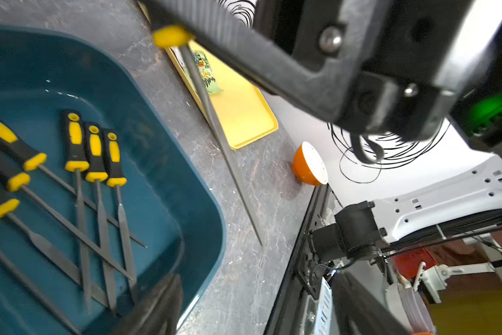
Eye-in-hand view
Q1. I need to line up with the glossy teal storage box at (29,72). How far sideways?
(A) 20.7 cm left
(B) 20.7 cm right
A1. A

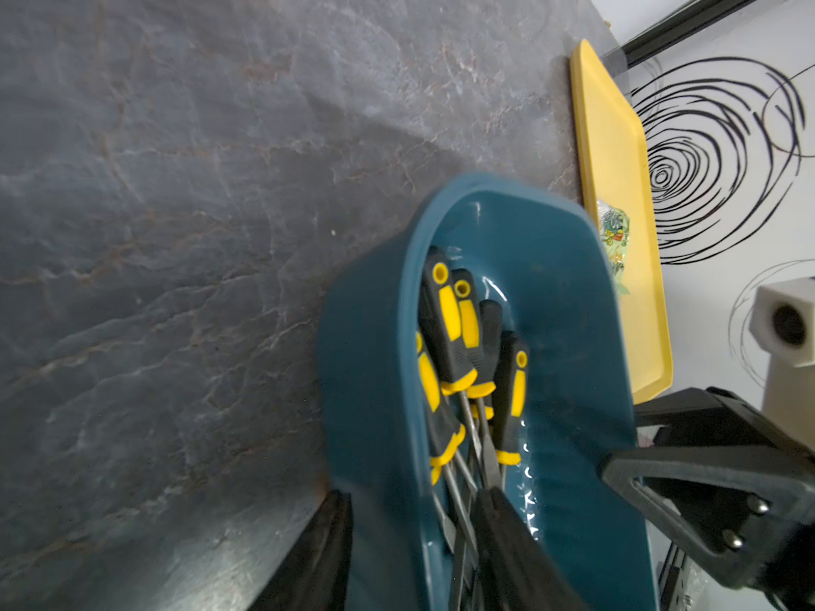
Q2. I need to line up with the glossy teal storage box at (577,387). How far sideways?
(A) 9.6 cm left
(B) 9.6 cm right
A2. B

